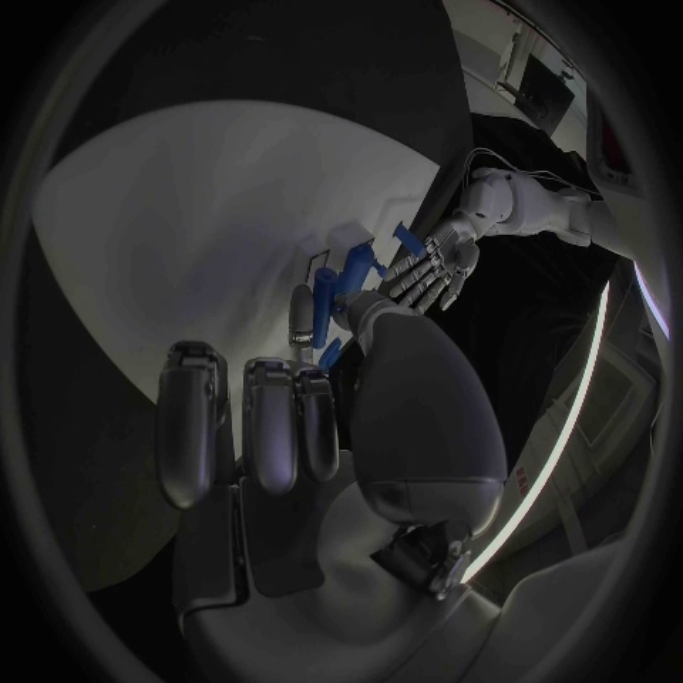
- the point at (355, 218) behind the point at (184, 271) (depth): 78 mm.
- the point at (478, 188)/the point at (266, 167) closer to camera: The point at (266, 167).
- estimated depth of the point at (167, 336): 70 mm.
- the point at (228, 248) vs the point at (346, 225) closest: The point at (228, 248).
